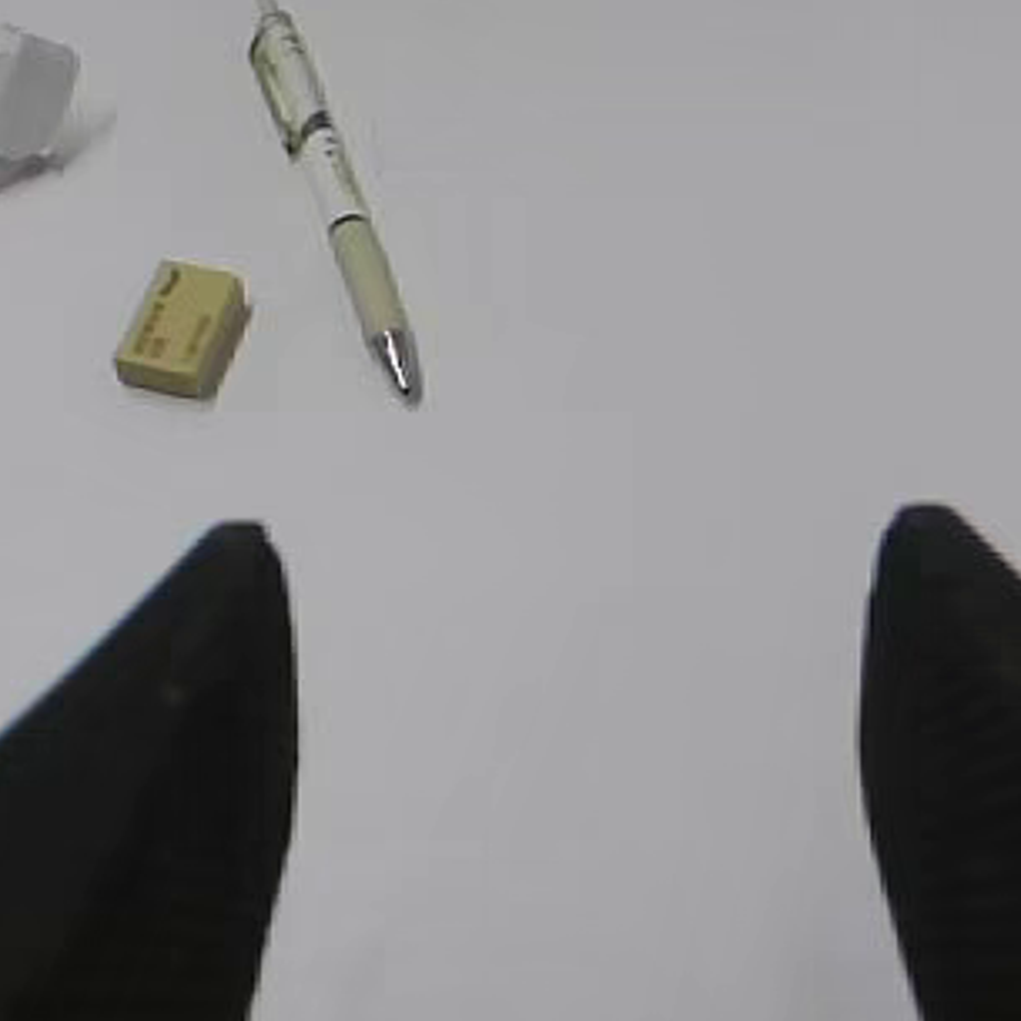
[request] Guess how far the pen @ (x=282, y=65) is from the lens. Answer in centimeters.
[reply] 46.2 cm
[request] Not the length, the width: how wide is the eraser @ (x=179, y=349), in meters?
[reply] 0.025 m
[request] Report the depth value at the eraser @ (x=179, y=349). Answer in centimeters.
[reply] 39.7 cm
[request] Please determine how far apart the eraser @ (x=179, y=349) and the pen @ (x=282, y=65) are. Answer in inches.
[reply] 4.0 in
